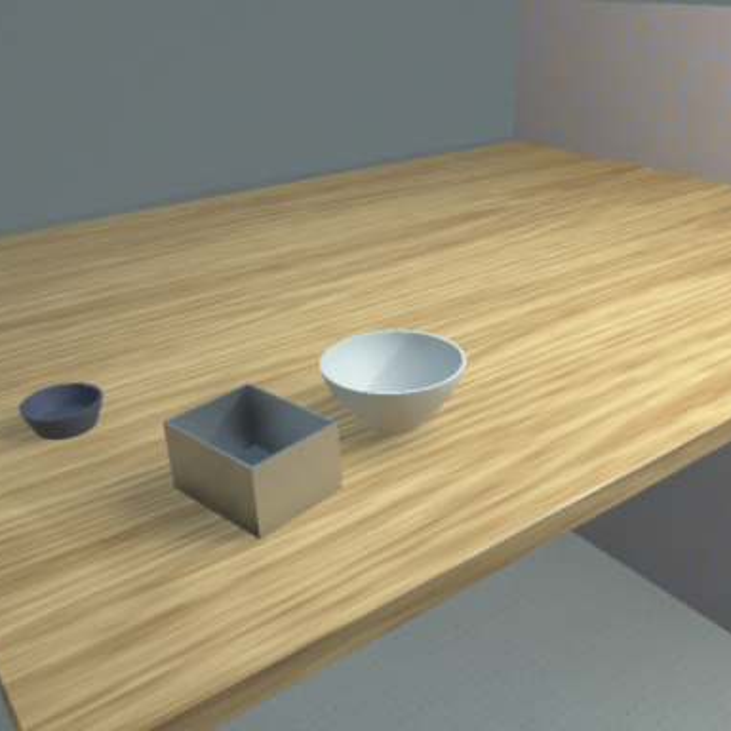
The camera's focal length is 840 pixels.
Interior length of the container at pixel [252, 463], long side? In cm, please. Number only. 10.2
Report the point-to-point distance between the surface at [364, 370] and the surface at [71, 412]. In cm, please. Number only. 27.5
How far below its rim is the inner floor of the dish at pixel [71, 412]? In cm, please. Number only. 1.9
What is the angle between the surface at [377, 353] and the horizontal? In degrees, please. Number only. 64
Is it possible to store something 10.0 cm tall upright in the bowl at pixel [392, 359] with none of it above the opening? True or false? False.
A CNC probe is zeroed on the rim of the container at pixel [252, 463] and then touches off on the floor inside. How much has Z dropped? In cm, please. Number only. 5.9
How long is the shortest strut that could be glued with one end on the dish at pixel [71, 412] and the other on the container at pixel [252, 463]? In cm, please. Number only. 12.8
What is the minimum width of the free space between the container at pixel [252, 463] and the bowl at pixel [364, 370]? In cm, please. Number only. 4.2
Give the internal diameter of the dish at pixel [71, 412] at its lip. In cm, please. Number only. 6.5
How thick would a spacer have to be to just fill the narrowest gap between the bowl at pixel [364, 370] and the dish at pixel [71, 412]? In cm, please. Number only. 20.5
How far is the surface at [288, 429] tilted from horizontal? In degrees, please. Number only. 90
